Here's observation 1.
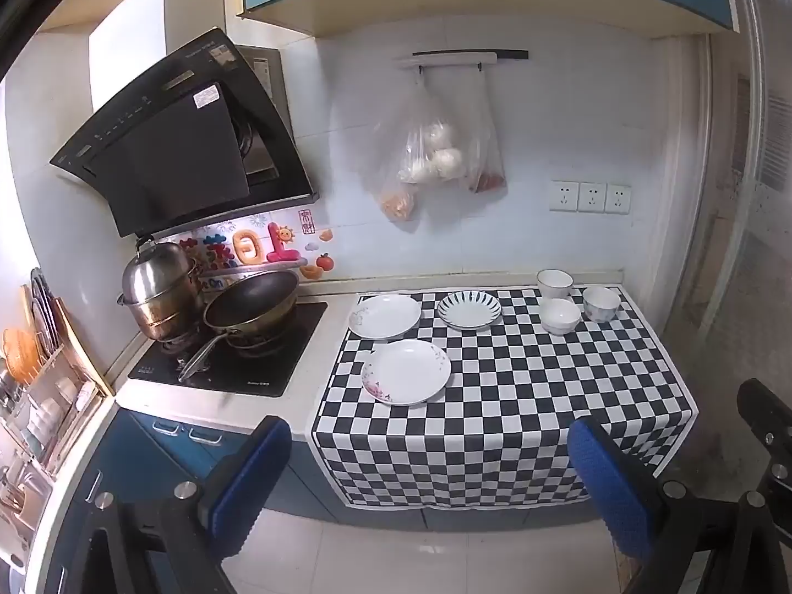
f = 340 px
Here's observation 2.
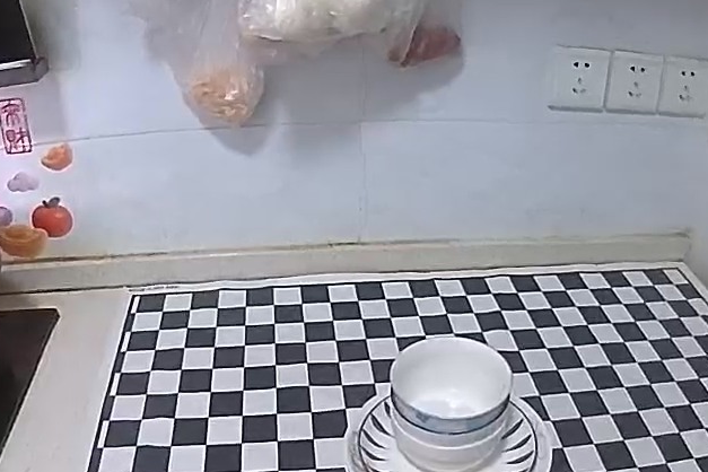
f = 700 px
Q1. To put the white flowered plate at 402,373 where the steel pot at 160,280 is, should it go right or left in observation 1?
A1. left

